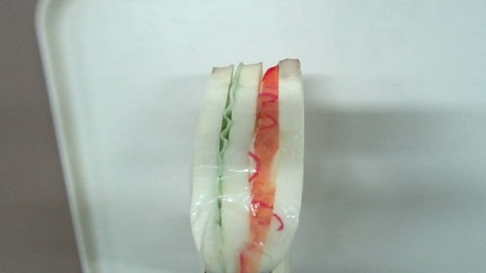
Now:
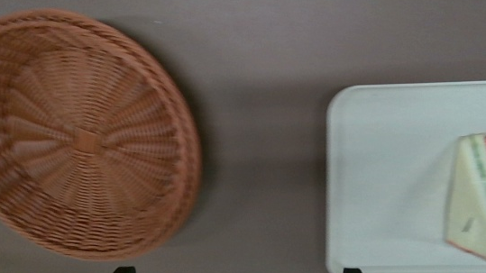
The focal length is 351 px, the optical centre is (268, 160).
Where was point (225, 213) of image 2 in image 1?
out of view
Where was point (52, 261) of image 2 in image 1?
out of view
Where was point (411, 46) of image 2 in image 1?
out of view
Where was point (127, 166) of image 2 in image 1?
out of view
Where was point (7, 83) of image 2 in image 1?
out of view
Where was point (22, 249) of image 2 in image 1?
out of view
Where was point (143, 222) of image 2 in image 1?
out of view
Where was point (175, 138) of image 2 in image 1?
out of view
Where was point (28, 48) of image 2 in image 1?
out of view
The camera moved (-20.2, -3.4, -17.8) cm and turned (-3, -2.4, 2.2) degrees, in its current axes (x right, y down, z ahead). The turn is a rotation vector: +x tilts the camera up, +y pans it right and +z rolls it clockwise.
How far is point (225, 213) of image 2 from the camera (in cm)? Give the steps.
In image 1: out of view, so can't triangulate
Depth by eye ~ 46.4 cm
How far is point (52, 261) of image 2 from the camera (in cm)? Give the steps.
In image 1: out of view, so can't triangulate
Depth by eye ~ 51.4 cm
